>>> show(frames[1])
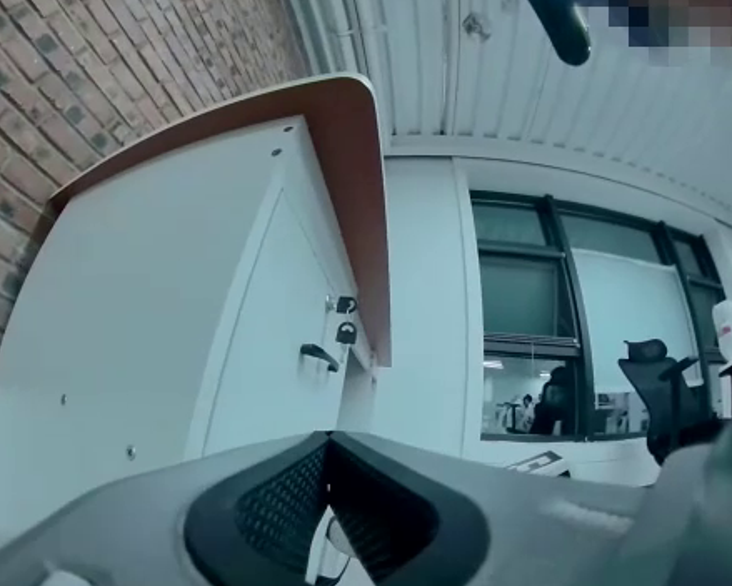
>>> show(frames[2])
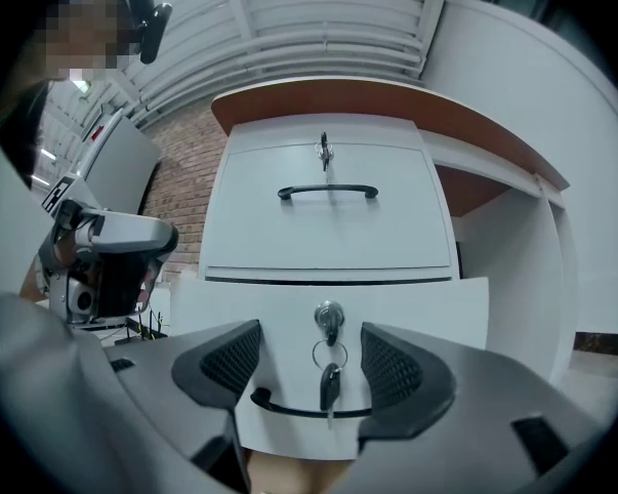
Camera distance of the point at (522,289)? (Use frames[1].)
6.6 feet.
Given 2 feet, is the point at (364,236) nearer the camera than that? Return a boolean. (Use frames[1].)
True
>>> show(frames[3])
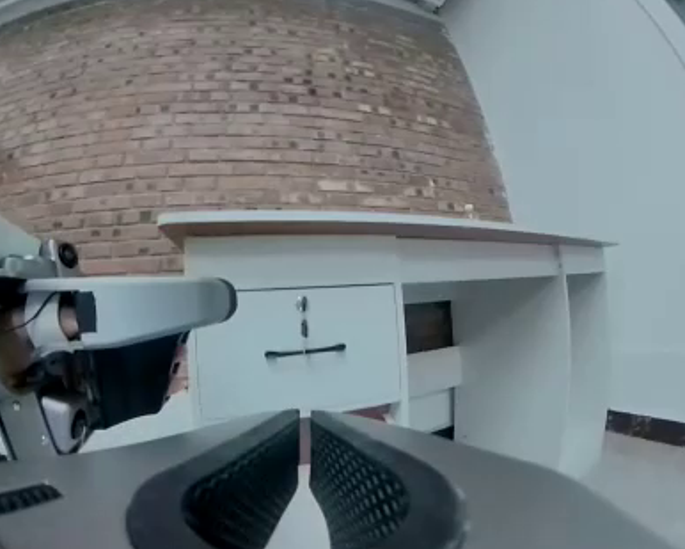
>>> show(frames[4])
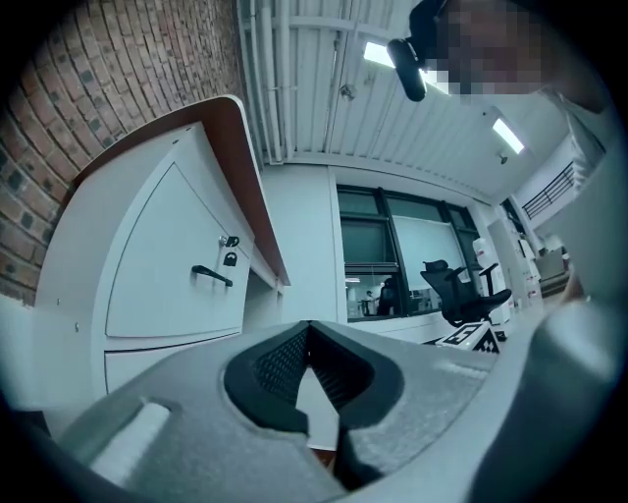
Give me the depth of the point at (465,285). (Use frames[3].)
3.1 feet.
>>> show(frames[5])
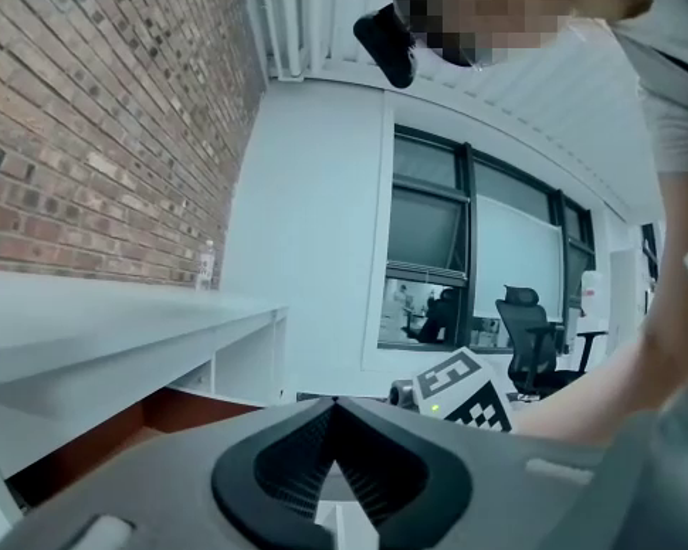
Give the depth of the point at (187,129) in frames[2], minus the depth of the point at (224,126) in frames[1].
2.9 feet.
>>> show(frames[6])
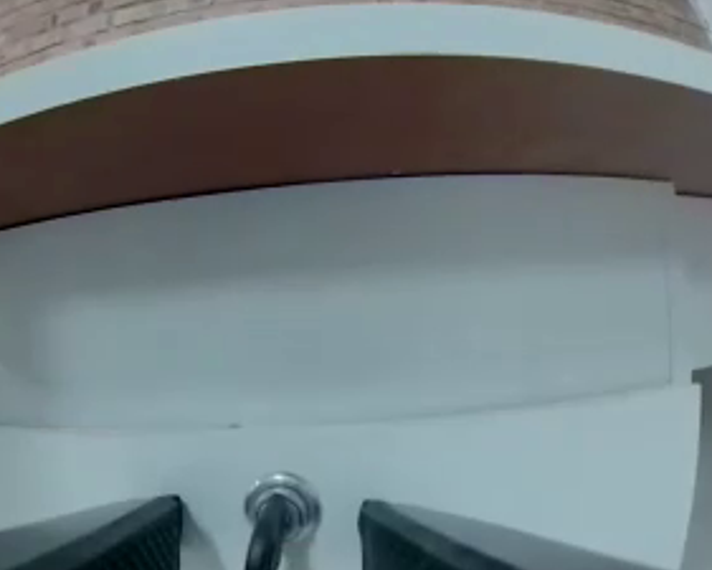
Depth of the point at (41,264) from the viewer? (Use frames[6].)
0.3 feet.
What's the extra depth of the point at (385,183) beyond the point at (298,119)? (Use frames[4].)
2.3 feet.
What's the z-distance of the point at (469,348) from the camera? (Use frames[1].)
4.9 feet.
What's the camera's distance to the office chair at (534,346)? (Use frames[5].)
4.0 feet.
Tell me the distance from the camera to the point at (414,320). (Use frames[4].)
4.6 feet.
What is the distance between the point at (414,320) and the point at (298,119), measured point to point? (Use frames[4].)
10.1 feet.
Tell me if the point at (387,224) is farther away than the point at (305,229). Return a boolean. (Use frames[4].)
True
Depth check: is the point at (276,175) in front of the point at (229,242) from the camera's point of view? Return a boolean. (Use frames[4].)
False
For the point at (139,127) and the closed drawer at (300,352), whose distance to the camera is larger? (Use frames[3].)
The point at (139,127).
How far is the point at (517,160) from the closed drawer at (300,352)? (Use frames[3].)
5.1 feet.
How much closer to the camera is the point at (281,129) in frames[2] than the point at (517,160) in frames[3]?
3.5 feet.
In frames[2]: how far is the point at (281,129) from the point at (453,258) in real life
1.0 feet.
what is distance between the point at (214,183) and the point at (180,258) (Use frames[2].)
2.9 feet.
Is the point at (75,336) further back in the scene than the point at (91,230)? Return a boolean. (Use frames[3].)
False
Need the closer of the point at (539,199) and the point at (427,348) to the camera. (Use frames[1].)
The point at (427,348).
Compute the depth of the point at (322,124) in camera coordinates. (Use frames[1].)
0.7 feet.
